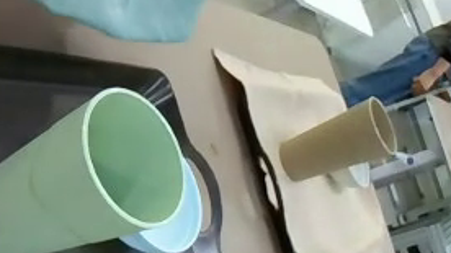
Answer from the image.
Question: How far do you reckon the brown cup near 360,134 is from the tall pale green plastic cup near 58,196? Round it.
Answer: About 55 centimeters.

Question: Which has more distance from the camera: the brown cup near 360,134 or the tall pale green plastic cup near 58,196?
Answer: The brown cup.

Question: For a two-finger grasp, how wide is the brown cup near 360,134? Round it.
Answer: About 7 centimeters.

